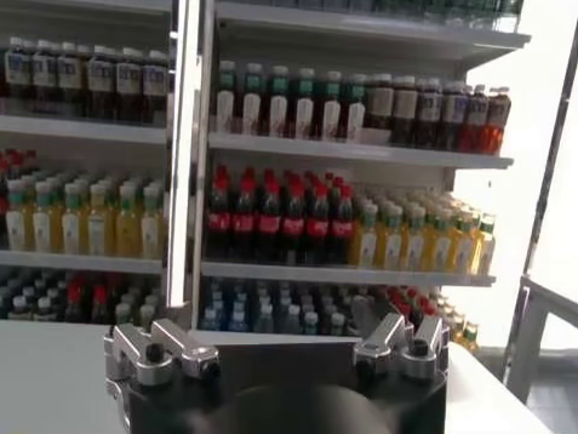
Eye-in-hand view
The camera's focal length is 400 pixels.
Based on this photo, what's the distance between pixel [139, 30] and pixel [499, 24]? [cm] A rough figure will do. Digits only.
109

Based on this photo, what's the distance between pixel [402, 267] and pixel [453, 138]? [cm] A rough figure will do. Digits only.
40

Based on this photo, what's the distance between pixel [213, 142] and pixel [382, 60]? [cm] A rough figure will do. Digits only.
71

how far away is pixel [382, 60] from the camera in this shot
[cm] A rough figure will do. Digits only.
141

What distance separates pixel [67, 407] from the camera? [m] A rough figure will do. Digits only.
0.41

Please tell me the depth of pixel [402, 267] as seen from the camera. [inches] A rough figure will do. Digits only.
48

